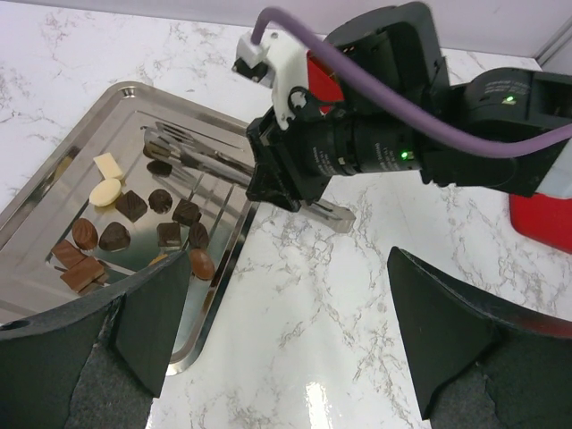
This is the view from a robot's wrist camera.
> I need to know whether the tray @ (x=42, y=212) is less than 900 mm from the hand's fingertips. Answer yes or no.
yes
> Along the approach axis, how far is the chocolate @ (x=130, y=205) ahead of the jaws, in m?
0.192
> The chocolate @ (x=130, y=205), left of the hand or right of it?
left
